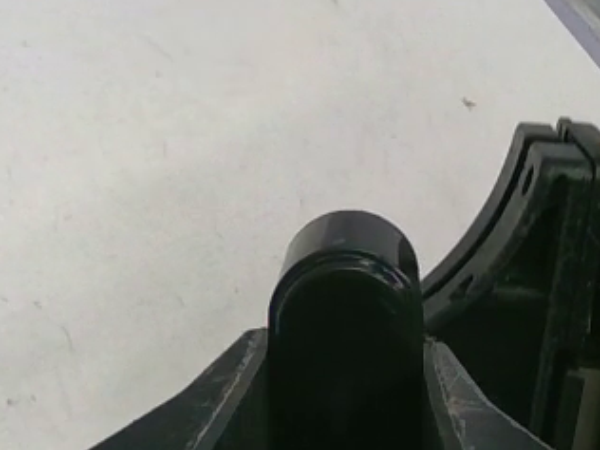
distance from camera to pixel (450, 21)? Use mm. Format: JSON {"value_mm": 670}
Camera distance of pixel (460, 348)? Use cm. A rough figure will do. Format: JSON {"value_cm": 20}
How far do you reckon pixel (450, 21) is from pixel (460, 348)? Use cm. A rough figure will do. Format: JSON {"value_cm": 53}
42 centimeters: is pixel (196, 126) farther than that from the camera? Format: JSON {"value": true}
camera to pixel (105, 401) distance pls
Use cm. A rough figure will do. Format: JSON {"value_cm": 42}
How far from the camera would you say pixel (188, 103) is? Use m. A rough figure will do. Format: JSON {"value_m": 0.53}
